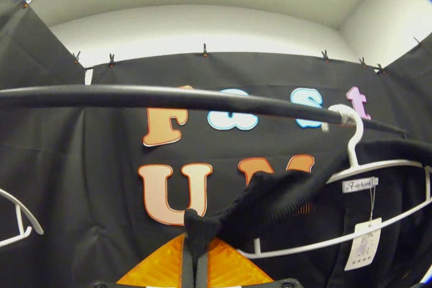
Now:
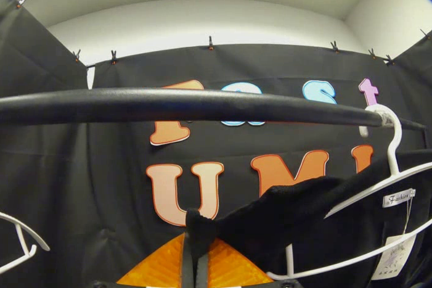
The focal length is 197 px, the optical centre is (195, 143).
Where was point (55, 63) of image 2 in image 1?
[56, 64]
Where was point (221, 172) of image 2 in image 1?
[209, 174]
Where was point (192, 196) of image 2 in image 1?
[181, 196]
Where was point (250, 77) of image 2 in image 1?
[241, 84]
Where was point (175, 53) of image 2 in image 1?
[171, 59]
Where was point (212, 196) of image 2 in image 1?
[201, 196]
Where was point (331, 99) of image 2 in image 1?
[318, 106]
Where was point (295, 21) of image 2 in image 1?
[290, 30]
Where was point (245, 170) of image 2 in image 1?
[233, 172]
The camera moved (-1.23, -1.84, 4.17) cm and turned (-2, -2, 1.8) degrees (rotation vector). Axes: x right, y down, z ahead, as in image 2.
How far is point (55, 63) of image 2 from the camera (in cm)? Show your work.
Match in image 1: (56, 64)
Lens distortion: too large to triangulate
Estimated depth ≈ 69.5 cm
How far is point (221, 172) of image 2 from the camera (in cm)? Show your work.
Match in image 1: (209, 174)
Lens distortion: too large to triangulate
Estimated depth ≈ 75.7 cm
